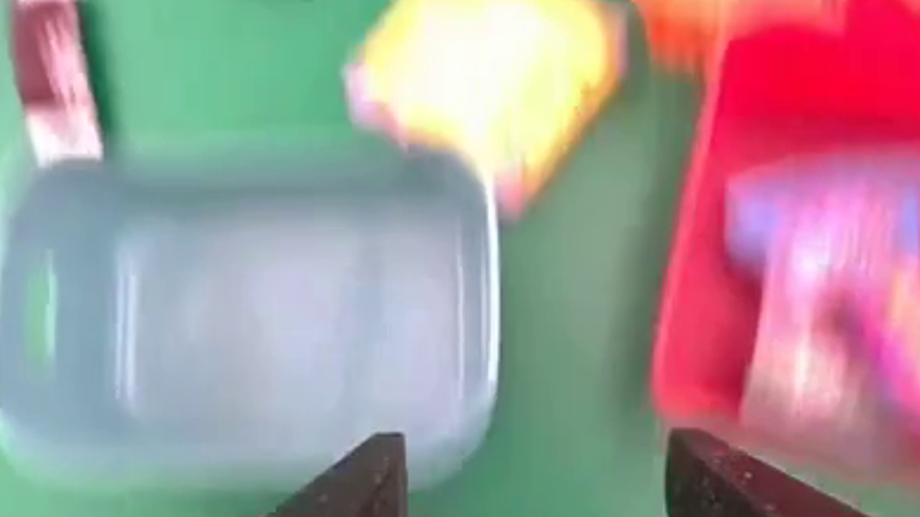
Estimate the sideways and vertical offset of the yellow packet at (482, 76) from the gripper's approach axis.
Move the gripper 0.1 inches to the left and 2.0 inches up.
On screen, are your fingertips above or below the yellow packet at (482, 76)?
The fingertips appear below the yellow packet at (482, 76) in the image.
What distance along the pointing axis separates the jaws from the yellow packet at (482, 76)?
Something like 7.8 inches.
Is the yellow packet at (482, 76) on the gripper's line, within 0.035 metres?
No.
